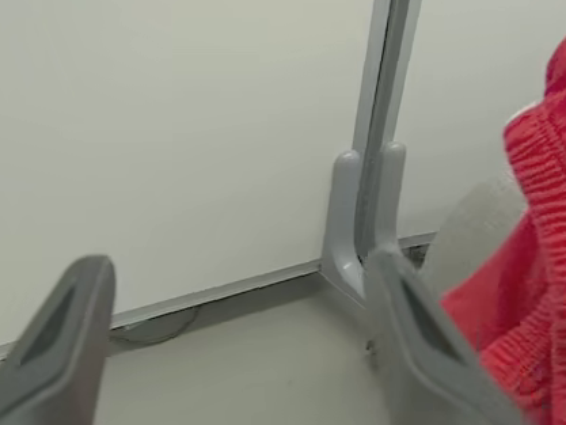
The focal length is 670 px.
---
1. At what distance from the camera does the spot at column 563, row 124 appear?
0.180 m
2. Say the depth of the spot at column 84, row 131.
0.670 m
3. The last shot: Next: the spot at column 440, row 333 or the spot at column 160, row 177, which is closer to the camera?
The spot at column 440, row 333
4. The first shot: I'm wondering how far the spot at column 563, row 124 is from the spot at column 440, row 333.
0.120 m
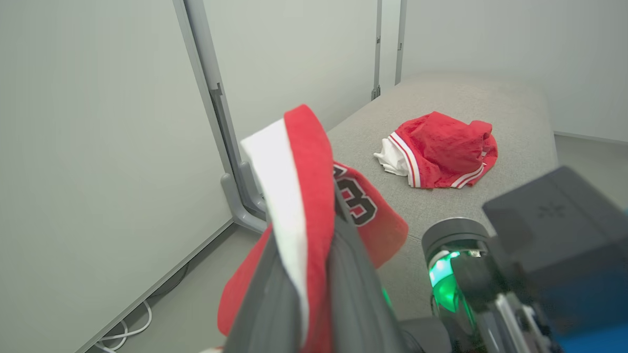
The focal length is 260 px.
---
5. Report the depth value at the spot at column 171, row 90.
0.602 m
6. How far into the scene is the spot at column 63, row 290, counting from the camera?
0.516 m
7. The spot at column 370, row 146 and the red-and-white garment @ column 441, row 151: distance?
0.185 m
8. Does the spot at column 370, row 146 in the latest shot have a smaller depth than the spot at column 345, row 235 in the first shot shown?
Yes
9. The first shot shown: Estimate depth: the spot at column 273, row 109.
0.782 m
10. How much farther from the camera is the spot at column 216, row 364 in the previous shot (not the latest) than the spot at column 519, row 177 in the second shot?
0.393 m
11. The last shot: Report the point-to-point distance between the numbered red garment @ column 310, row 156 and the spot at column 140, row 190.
0.659 m
